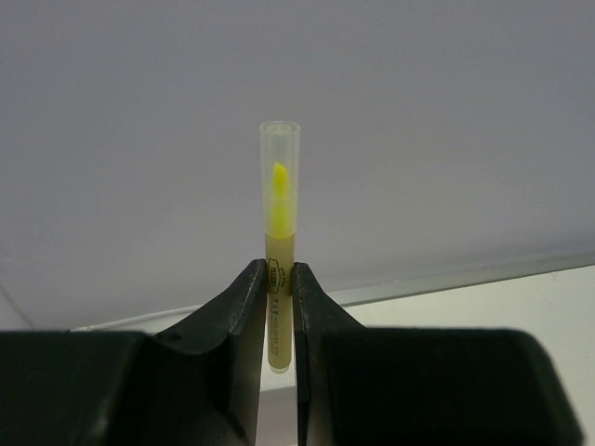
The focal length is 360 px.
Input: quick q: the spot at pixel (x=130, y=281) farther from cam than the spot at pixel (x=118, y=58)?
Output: Yes.
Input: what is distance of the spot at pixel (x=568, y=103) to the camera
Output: 330 millimeters.
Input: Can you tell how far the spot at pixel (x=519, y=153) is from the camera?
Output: 366 millimeters.
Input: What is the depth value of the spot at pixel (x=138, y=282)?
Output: 382 millimeters.
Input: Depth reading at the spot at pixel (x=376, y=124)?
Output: 304 millimeters.
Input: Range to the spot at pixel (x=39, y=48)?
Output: 213 millimeters.
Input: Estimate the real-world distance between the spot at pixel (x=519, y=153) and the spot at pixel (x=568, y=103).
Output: 58 millimeters.
